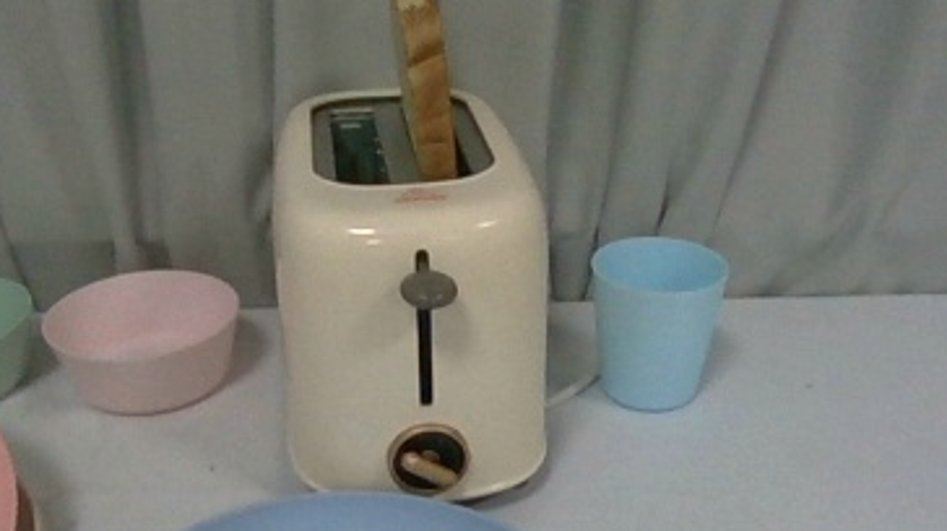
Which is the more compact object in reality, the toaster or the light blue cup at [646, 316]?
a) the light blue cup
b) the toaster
a)
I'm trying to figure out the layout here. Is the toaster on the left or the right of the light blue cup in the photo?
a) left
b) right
a)
